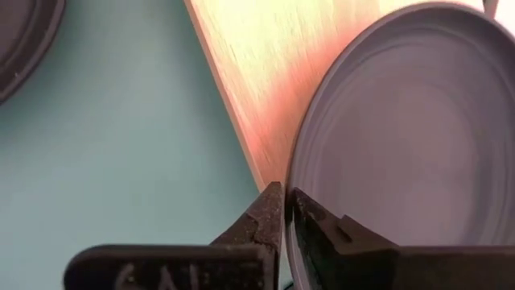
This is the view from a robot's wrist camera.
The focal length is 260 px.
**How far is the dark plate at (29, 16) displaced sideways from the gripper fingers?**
left by 119 millimeters

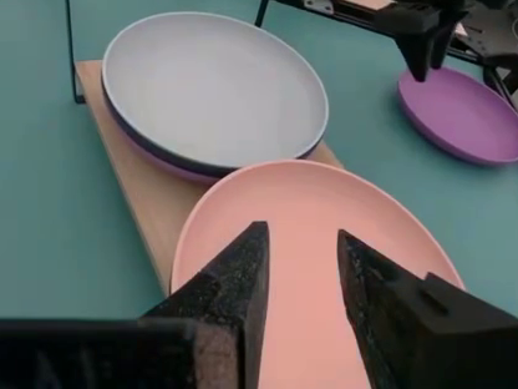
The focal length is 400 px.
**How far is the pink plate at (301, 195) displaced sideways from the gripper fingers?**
right by 19 millimeters

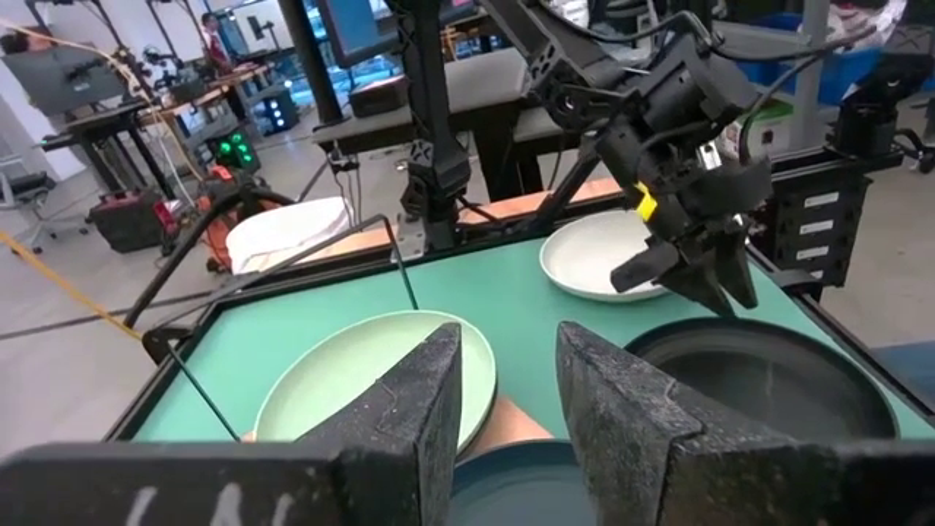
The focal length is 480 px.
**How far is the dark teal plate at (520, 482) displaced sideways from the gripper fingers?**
right by 21 millimeters

